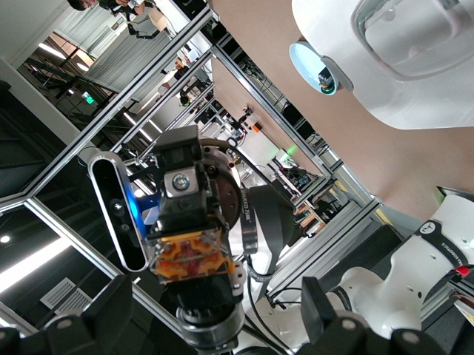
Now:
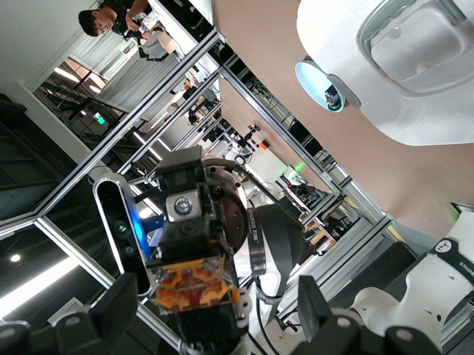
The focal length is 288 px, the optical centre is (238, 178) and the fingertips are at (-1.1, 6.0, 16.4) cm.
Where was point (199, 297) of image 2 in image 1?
[197, 267]
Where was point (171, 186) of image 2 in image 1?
[168, 163]
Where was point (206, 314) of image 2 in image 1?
[203, 284]
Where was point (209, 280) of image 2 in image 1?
[207, 251]
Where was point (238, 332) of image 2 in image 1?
[233, 300]
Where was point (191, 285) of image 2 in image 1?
[189, 256]
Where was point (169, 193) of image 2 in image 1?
[167, 170]
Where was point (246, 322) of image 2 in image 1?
[241, 291]
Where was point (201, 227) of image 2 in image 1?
[198, 202]
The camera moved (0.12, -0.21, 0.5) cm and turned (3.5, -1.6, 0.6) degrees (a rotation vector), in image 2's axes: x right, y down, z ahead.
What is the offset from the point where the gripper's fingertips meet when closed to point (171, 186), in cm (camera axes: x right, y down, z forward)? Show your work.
Match in image 1: (168, 163)
Lens distortion: small
Without the rotation = (168, 163) rotated by (-3.5, 1.6, -0.6) degrees = (176, 181)
Disparity in x = 176 - 171 = 5 px, too small to triangulate
Estimated depth: about 16.7 cm
Right of the camera = (x - centre x) * depth / focal length = (171 - 238) * 16.7 / 288 = -3.9 cm
Down from the camera = (y - centre y) * depth / focal length = (186 - 178) * 16.7 / 288 = 0.5 cm
From the fingertips = (right, down, depth) - fingertips = (-3.9, 0.5, 16.7) - (-1.1, 6.0, 16.4) = (-2.8, -5.5, 0.3) cm
If I closed now, would that point be between the fingertips? no
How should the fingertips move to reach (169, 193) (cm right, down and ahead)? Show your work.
Match in image 1: (167, 170)
Lens distortion: small
Without the rotation = (167, 170) rotated by (-3.5, 1.6, -0.6) degrees = (175, 188)
Disparity in x = 175 - 169 = 6 px, too small to triangulate
Estimated depth: about 16.2 cm
Right of the camera = (x - centre x) * depth / focal length = (169 - 238) * 16.2 / 288 = -3.9 cm
Down from the camera = (y - centre y) * depth / focal length = (193 - 178) * 16.2 / 288 = 0.8 cm
From the fingertips = (right, down, depth) - fingertips = (-3.9, 0.8, 16.2) - (-1.1, 6.0, 16.4) = (-2.8, -5.2, -0.2) cm
If I closed now, would that point be between the fingertips? no
